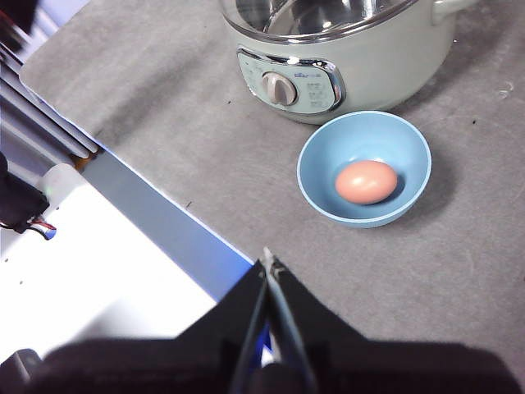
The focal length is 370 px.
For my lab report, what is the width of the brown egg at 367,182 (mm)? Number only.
43
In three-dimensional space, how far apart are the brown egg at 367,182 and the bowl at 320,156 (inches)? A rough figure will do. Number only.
2
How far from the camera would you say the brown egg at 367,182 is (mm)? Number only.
355
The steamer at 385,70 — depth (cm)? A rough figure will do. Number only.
35
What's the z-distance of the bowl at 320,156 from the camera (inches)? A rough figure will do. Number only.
15
